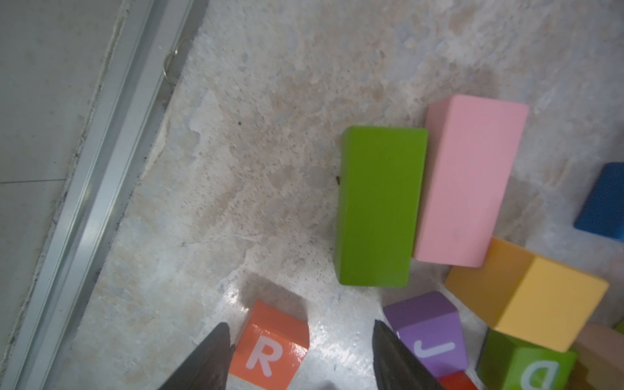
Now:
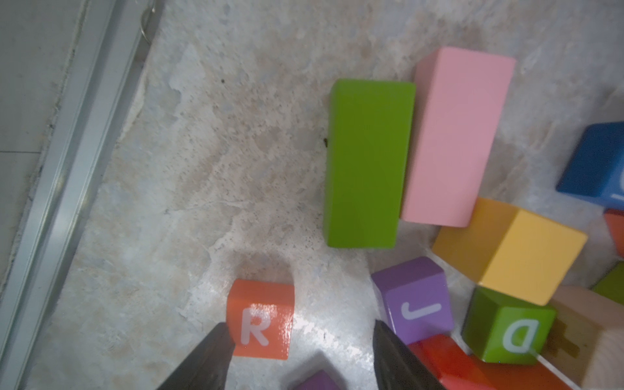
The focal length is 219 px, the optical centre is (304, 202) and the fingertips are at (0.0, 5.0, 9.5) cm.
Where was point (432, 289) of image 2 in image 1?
[445, 328]
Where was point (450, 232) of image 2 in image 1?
[463, 269]
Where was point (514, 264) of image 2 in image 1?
[532, 310]
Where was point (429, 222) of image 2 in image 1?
[442, 262]
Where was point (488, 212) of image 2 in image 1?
[503, 254]
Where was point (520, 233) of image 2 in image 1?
[537, 280]
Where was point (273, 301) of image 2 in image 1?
[284, 333]
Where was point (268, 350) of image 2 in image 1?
[278, 382]
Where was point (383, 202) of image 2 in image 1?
[395, 242]
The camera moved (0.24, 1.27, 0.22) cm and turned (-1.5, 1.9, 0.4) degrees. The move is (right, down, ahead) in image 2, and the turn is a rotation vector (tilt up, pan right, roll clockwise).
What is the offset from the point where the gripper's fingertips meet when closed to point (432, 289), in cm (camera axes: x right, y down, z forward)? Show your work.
Same point in image 1: (445, 328)
Lens distortion: small, but non-square pixels can throw off triangulation
Depth by eye: about 9.7 cm
Right of the camera: about 5.7 cm
Down from the camera: about 3.6 cm
From the fingertips = (right, down, depth) - fingertips = (5.7, 3.6, 9.7) - (0.0, 5.0, 9.5) = (5.7, -1.4, 0.2) cm
Would closing now pinch that exact spot? no
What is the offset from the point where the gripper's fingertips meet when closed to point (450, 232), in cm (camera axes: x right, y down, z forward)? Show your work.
Same point in image 1: (463, 269)
Lens distortion: small
Corrected for the turn = (463, 269) rotated by (1.5, -1.9, -0.4) degrees = (451, 260)
Shift in y = 260 - 232 = 28 px
Pixels from centre = 260 - 202 = 58 px
Depth = (focal length * move down - pixels from centre * move ahead) / shift = (219 * 1.27 - 58 * 0.22) / 28 = (278.13 - 12.76) / 28 = 265.37 / 28 = 9.5 cm
Right of the camera = (x - centre x) * depth / focal length = (450 - 304) * 9.5 / 219 = 6.3 cm
Down from the camera = (y - centre y) * depth / focal length = (232 - 202) * 9.5 / 219 = 1.3 cm
From the fingertips = (right, down, depth) - fingertips = (6.3, 1.3, 9.5) - (0.0, 5.0, 9.5) = (6.3, -3.7, 0.0) cm
Would closing now pinch that exact spot? no
